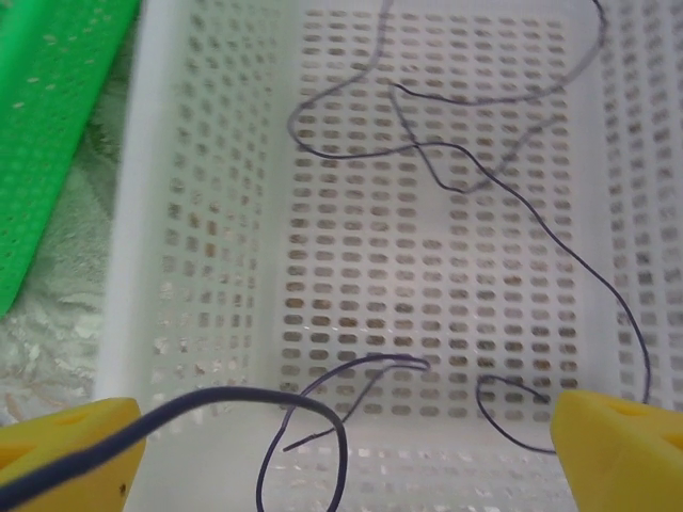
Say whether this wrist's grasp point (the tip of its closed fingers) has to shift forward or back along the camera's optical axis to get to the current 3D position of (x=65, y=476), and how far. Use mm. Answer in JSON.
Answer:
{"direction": "back", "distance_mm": 23}

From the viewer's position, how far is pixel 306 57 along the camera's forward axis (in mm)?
267

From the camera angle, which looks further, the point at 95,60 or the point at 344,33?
the point at 344,33

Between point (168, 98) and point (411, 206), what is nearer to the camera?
point (168, 98)

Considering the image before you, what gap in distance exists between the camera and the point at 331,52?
0.876ft

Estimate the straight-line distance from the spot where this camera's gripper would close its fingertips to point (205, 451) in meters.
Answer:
0.12

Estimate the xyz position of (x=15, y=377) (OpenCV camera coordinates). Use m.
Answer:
(-0.191, 0.070, 0.241)

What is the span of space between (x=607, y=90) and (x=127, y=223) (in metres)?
0.27

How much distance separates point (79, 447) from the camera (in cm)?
7.3

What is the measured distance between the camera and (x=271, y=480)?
0.23 m

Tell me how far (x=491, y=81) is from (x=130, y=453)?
27.2cm

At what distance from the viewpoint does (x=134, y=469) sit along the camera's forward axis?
9.2 centimetres

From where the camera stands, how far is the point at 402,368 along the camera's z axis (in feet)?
0.77

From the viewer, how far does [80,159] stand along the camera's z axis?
0.859 feet

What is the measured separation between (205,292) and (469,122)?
18.8 centimetres

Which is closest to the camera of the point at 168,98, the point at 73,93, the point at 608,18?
the point at 168,98

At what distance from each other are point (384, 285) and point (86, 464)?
0.18m

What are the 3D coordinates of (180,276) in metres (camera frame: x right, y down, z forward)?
(-0.065, 0.008, 0.166)

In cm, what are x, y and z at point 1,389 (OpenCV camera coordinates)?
(-19.8, 7.7, 23.9)

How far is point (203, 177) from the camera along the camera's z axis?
181mm

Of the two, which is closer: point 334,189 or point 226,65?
point 226,65

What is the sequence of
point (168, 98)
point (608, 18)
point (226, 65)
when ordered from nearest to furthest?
point (168, 98) → point (226, 65) → point (608, 18)

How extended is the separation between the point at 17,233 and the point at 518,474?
0.30 m

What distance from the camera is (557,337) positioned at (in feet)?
0.78

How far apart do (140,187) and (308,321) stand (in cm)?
12.2

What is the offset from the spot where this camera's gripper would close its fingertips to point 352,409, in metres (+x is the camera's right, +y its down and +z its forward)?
(0.004, 0.050, 0.140)

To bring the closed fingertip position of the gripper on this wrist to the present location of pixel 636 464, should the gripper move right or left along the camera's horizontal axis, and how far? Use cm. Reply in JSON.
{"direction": "right", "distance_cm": 4.8}
